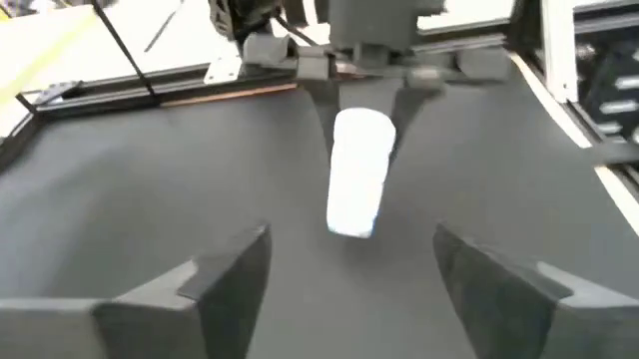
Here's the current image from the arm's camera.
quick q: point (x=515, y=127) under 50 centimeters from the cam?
Yes

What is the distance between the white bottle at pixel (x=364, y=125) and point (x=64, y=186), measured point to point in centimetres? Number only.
40.4

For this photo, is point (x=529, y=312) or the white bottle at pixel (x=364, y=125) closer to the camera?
point (x=529, y=312)

